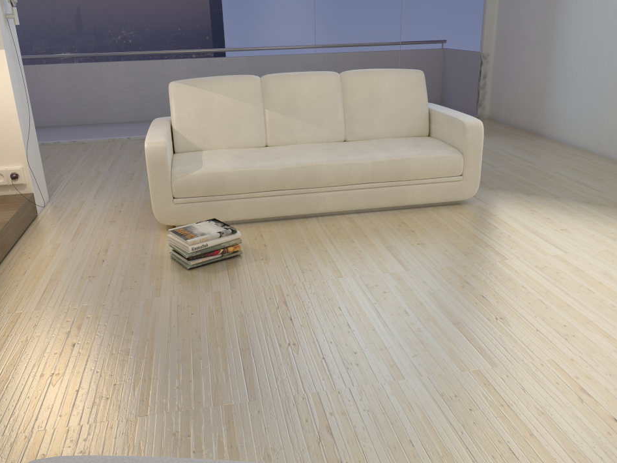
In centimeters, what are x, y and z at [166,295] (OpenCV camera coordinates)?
(-68, 30, 276)

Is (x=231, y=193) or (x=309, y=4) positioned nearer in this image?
(x=231, y=193)

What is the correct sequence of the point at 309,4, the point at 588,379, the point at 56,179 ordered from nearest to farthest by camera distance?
the point at 588,379
the point at 56,179
the point at 309,4

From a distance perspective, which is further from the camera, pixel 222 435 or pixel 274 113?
pixel 274 113

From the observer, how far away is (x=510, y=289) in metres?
2.73

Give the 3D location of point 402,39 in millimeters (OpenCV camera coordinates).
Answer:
(1075, -2197, 6650)

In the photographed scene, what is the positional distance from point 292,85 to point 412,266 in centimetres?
175

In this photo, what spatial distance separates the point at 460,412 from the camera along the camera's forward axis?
189cm

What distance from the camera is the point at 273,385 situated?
80.8 inches

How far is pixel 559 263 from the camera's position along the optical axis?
2988mm

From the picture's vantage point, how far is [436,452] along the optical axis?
1.72 m

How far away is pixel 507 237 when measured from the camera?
3.35 meters

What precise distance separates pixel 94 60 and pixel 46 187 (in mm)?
7467

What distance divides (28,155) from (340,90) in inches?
86.3

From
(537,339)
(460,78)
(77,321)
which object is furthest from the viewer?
(460,78)

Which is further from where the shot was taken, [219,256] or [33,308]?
[219,256]

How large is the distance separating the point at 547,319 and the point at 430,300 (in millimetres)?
495

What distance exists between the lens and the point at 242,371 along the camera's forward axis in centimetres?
214

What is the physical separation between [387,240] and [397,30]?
4.04m

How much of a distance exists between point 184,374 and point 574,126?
476 cm

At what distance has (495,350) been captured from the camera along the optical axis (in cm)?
223

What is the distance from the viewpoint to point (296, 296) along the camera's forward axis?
271 cm

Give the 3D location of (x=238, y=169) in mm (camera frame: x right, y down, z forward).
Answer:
(-433, -383, 3560)
